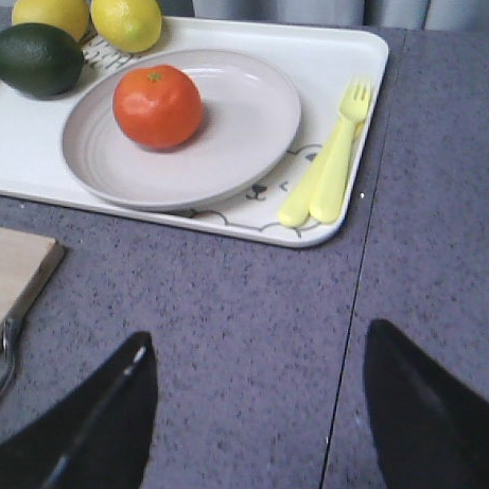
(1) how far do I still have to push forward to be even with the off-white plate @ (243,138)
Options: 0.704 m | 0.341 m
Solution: 0.341 m
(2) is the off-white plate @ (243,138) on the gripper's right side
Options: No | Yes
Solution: No
